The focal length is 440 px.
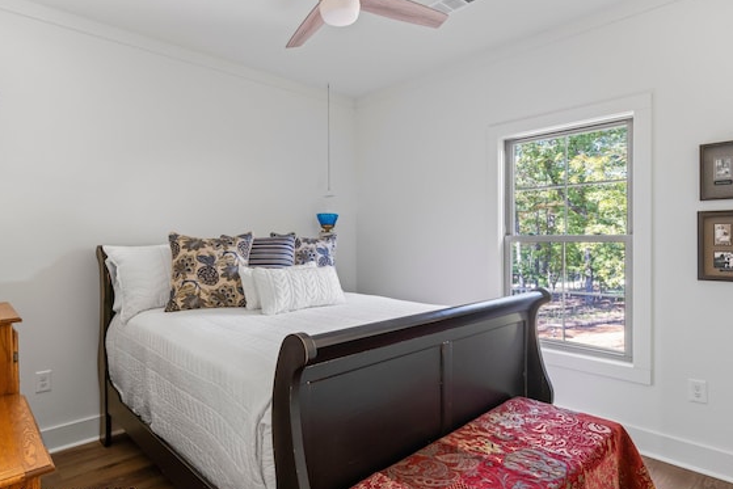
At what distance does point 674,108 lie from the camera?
8.10ft

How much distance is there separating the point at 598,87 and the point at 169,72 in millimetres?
2824

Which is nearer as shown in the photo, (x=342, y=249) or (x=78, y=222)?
(x=78, y=222)

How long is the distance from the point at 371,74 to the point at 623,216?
216cm

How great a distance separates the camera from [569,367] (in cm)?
291

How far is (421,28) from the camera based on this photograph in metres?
2.81

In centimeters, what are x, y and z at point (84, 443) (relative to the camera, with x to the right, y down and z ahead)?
(-174, 123, 261)

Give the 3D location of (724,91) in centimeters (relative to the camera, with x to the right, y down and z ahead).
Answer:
(184, -79, 232)

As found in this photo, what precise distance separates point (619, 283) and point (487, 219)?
0.94 metres

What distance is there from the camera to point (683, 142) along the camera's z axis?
2442 millimetres

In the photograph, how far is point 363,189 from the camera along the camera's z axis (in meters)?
4.23

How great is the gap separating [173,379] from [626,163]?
2.83 m

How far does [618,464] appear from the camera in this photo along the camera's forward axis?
177cm

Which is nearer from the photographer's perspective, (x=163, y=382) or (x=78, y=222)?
(x=163, y=382)

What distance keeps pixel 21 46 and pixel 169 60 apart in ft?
2.77

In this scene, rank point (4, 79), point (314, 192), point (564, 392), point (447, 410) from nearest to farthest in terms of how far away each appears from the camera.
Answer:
1. point (447, 410)
2. point (4, 79)
3. point (564, 392)
4. point (314, 192)

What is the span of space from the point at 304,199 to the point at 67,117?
1.85m

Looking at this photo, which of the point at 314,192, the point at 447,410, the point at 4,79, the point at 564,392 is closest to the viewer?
the point at 447,410

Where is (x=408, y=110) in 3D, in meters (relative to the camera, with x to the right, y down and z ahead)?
(0.36, -1.16, 3.78)

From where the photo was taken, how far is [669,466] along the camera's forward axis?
2.46 meters

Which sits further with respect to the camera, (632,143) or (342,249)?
(342,249)

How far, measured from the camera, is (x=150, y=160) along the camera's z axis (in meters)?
2.90

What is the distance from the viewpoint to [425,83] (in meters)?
3.63
